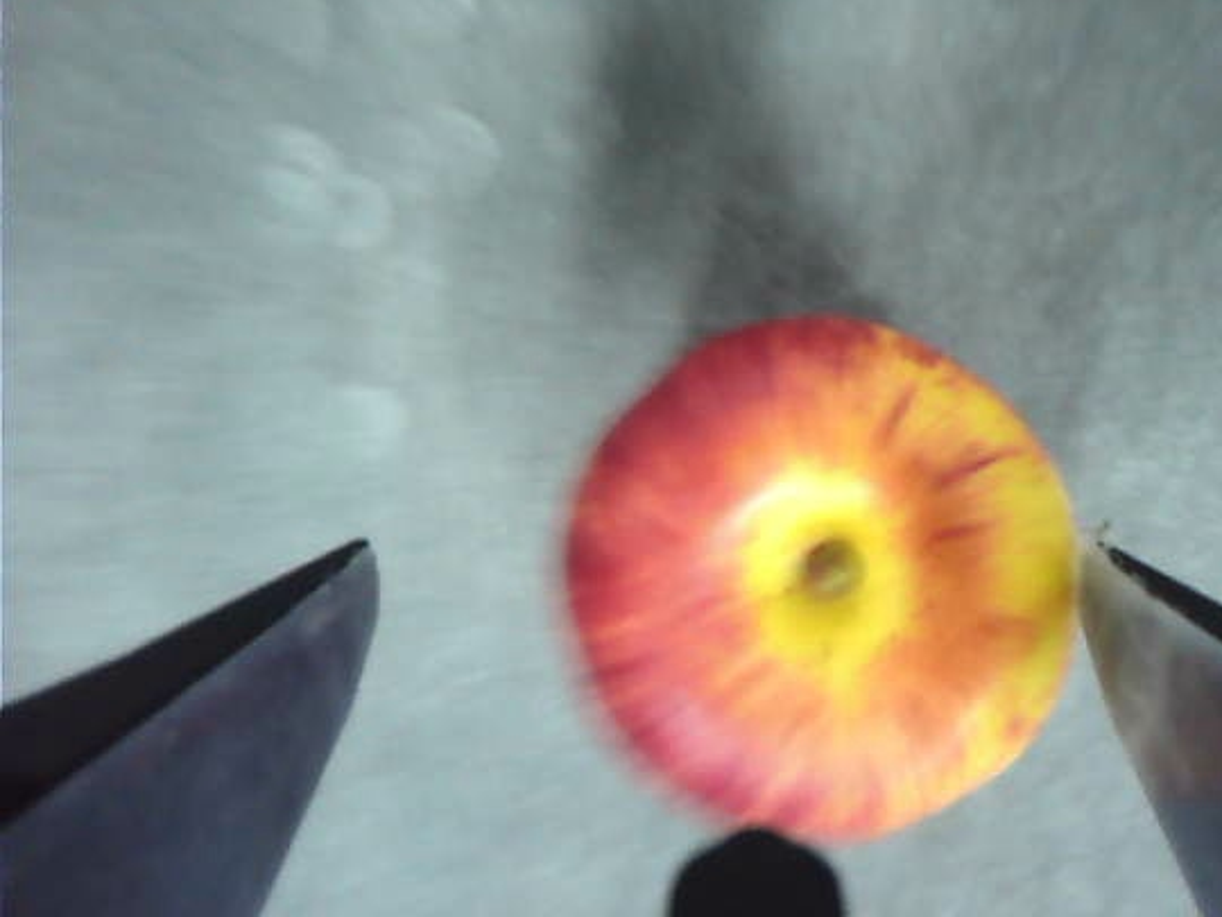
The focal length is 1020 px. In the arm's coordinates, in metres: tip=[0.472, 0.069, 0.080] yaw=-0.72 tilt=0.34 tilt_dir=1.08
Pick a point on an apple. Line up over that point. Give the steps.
Apple: at (824, 573)
Spot straight below the gripper: (741, 567)
Offset right in the image ≈ 0.011 m
Offset up in the image ≈ 0.000 m
Image right, in the arm's axes = (cos(yaw), sin(yaw)) = (cos(-0.72), sin(-0.72)) = (0.752, -0.659)
Image up, in the arm's axes = (-sin(yaw), cos(yaw)) = (0.659, 0.752)
Move = offset right * image right + offset up * image up = 0.011 * (0.752, -0.659) + 0.000 * (0.659, 0.752) = (0.008, -0.007) m
Target = tip + move = (0.472, 0.069) + (0.008, -0.007) = (0.480, 0.062) m
Length of the move = sqrt(0.008^2 + (-0.007)^2) = 0.011 m
Lined up to begin with (within 0.02 m)? 0.011 < 0.02, so yes
